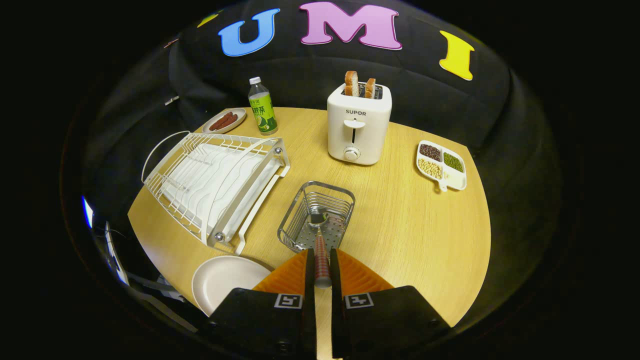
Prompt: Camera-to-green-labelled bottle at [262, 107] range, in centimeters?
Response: 36.7 centimetres.

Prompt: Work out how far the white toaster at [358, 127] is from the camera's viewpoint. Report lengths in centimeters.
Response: 25.4 centimetres.

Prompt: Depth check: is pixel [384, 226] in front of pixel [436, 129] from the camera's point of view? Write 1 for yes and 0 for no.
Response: 1

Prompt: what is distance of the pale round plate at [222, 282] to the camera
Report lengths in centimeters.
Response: 19.7 centimetres.

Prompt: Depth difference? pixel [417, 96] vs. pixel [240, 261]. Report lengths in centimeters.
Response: 22.3 centimetres.

